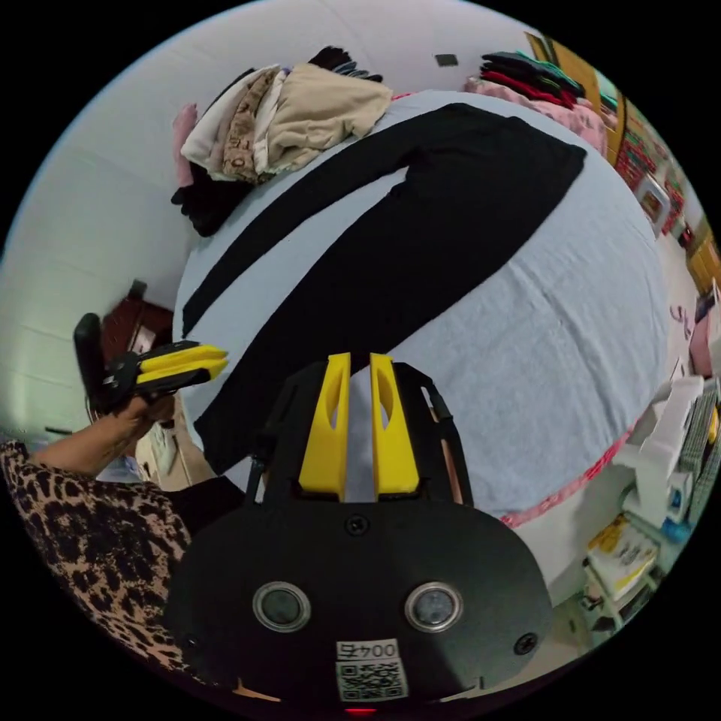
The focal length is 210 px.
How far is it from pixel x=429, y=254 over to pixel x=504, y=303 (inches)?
4.6 in

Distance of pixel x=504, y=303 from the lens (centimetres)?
20.5 cm

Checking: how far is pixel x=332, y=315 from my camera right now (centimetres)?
30.3 cm

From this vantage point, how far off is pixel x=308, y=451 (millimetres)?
69 mm

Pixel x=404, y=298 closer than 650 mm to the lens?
yes

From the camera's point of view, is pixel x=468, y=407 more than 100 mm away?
yes

